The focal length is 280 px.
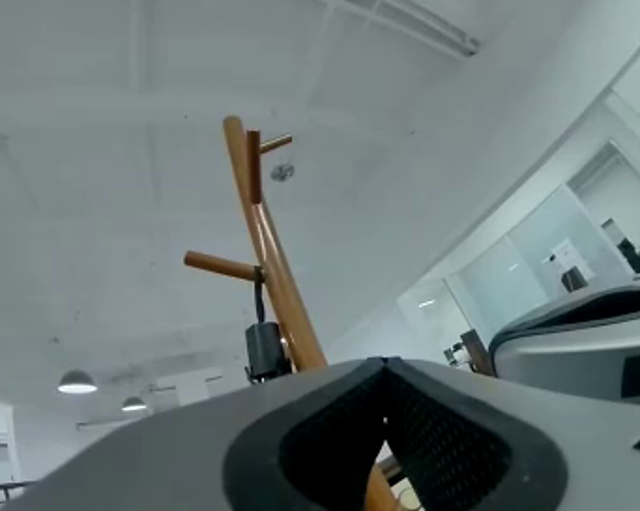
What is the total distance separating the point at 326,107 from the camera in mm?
2533

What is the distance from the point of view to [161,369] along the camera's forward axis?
5908 mm

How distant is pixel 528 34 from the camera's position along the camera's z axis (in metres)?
1.584

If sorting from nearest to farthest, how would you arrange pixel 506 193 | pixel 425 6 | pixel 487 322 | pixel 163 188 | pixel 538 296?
pixel 425 6 → pixel 506 193 → pixel 163 188 → pixel 538 296 → pixel 487 322

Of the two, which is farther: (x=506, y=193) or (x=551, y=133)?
(x=506, y=193)

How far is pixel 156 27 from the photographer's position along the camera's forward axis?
1521 millimetres

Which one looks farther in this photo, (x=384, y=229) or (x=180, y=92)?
(x=384, y=229)

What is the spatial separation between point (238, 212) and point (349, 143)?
1595 millimetres

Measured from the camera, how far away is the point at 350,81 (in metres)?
2.330

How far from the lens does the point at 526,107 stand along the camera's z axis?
179.6cm

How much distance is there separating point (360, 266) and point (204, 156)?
2503mm

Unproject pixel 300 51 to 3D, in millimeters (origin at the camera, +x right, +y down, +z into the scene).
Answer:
(-227, -1644, 1976)

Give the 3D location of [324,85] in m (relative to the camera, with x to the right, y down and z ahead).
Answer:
(-0.008, -1.540, 2.303)

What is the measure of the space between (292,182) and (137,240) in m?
2.038

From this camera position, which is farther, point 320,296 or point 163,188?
point 320,296

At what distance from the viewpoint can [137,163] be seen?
2.481 meters

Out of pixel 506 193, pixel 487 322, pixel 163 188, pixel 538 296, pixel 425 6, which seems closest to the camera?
pixel 425 6

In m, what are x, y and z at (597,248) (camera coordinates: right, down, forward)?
(3.734, 0.021, 2.708)

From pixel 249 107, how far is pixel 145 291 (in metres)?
3.262

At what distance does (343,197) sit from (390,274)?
1.251 meters

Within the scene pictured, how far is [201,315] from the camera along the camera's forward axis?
199.15 inches

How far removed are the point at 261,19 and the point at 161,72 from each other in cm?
85.5

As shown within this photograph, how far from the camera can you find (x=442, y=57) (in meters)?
2.230
